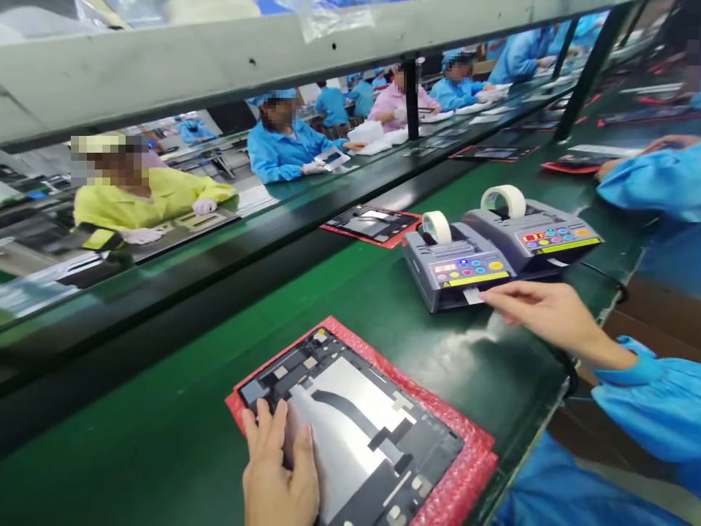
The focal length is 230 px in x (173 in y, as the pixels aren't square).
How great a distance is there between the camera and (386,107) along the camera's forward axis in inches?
59.67

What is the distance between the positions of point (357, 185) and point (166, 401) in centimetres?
127.5

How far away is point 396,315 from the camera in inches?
16.17

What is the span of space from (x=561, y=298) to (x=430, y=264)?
0.144 m

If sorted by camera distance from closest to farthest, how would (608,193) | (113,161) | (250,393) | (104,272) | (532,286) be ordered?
(532,286) < (250,393) < (608,193) < (104,272) < (113,161)

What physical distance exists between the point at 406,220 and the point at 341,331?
1.474ft

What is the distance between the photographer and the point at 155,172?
978 millimetres

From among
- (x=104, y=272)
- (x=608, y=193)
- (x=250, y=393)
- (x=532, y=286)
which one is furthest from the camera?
(x=104, y=272)

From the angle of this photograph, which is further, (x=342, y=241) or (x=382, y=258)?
(x=342, y=241)

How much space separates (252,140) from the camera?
114.1cm

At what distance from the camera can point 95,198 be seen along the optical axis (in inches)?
35.56

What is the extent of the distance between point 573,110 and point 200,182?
4.953 ft

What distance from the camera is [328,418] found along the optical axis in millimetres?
274

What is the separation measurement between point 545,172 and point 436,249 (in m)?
0.680

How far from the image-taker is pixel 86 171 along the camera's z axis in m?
0.909

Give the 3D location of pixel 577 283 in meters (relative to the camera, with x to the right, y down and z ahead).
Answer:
(0.387, 0.046, 0.374)

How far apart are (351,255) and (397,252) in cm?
11.7

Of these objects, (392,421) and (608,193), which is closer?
(392,421)

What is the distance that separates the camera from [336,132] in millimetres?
4149

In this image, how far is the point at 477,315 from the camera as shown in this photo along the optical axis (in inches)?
15.03

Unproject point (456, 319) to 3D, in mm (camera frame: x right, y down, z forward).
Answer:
(181, 127, 381)

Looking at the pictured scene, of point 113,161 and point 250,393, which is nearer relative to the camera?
point 250,393

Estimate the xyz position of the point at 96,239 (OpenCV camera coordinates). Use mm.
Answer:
(-901, -110, 849)
